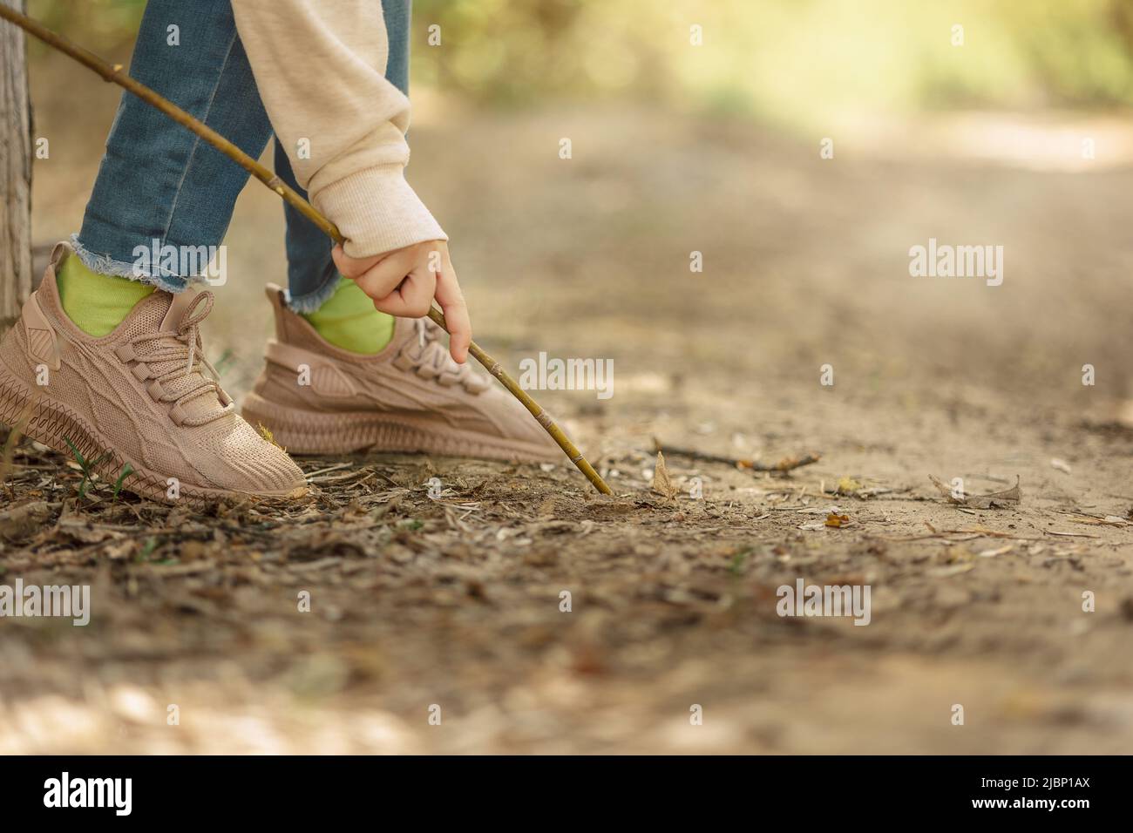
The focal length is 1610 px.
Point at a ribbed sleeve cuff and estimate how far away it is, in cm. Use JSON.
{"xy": [377, 211], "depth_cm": 96.3}
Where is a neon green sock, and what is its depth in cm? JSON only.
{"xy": [97, 297], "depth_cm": 103.8}
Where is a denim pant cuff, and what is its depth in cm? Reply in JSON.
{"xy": [129, 270], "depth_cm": 102.2}
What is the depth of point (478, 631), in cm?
85.6
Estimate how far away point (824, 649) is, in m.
0.828
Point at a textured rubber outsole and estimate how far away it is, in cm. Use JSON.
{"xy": [375, 436], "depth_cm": 121.3}
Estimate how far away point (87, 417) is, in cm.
104.4
